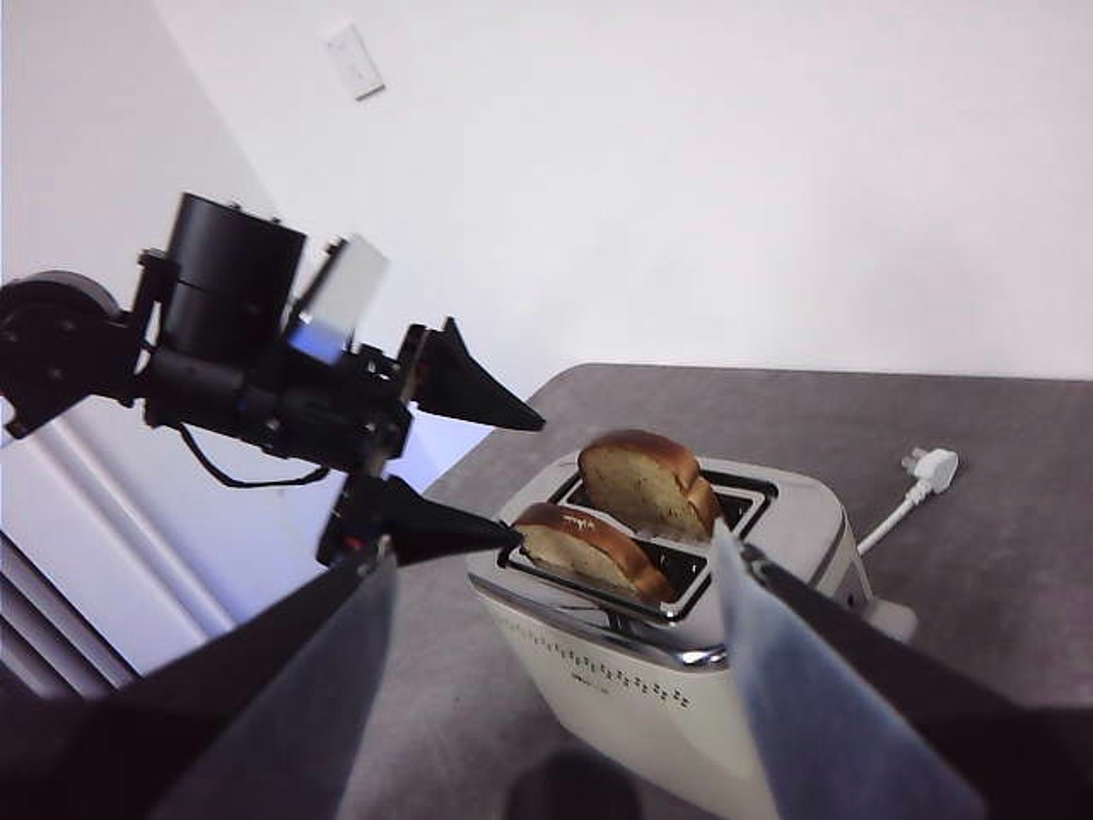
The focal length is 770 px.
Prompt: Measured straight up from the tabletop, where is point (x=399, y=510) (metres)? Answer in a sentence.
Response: It's 0.30 m up.

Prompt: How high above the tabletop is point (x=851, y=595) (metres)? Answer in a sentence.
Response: It's 0.14 m up.

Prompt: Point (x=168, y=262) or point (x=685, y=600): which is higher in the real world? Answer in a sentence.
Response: It's point (x=168, y=262).

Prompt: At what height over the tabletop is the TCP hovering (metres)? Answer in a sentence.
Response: The tips are 0.40 m up.

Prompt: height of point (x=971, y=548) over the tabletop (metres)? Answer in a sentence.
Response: Its height is 0.00 m.

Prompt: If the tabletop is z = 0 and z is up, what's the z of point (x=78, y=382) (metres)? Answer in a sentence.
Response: It's 0.42 m up.

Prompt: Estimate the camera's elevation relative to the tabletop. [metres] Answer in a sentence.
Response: The camera is at 0.48 m.

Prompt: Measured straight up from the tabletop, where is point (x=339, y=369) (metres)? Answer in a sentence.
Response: Its height is 0.37 m.

